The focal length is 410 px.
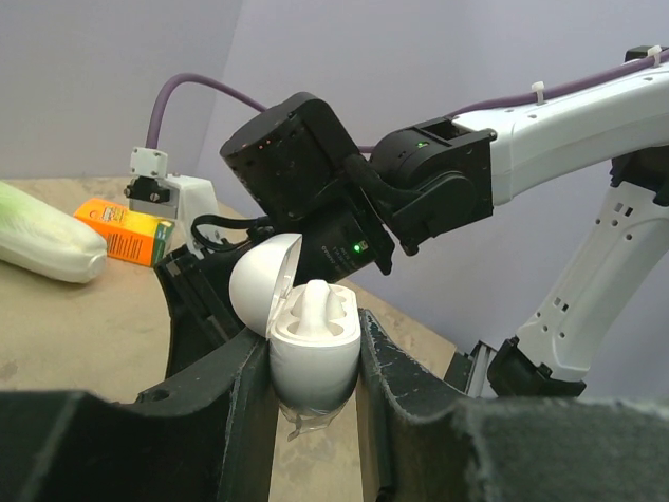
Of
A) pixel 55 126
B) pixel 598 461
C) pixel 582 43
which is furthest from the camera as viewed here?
pixel 55 126

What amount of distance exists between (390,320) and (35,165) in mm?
634

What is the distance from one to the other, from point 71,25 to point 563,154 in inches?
26.99

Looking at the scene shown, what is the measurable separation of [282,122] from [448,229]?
0.124m

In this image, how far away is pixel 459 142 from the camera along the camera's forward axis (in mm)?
259

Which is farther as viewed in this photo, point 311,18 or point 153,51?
point 311,18

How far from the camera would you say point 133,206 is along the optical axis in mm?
281

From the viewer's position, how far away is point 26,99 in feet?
1.987

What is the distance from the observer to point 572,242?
0.658m

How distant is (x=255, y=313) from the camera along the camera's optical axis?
0.343ft

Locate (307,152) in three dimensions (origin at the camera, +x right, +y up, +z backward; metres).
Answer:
(-0.016, 0.058, -0.242)

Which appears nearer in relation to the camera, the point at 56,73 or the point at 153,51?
the point at 56,73

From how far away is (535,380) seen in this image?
1.350ft

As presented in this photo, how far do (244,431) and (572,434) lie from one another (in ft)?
0.207

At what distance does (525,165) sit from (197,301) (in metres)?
0.240

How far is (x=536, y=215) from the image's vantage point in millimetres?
675

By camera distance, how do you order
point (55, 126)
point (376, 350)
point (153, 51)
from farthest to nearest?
point (153, 51) > point (55, 126) > point (376, 350)

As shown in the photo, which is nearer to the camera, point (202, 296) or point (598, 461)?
point (598, 461)

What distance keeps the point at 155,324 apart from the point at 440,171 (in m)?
0.372

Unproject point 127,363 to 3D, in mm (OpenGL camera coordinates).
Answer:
(-205, -111, -409)

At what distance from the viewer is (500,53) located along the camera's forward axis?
0.657 metres

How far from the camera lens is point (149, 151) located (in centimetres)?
27.0

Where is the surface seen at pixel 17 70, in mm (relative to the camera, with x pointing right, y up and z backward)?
(-441, 251, -577)
